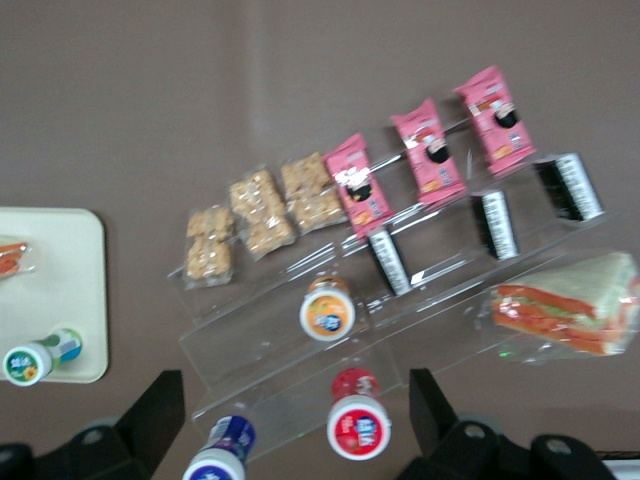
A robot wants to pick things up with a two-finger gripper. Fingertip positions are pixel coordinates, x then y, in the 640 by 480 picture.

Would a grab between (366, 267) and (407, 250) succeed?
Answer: Yes

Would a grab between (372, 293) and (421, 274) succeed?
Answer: Yes

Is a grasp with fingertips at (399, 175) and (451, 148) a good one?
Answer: Yes

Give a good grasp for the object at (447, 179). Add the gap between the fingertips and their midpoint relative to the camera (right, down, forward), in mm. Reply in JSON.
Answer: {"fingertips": [[400, 182], [450, 141]], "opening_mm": 83, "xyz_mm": [134, -104, 508]}

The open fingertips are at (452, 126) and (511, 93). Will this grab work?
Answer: Yes

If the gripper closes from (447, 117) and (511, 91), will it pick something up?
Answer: Yes

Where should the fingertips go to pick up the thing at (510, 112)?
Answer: [[464, 152], [514, 103]]

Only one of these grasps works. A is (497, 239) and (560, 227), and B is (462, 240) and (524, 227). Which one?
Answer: B

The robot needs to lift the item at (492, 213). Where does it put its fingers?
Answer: [[490, 263], [493, 185]]

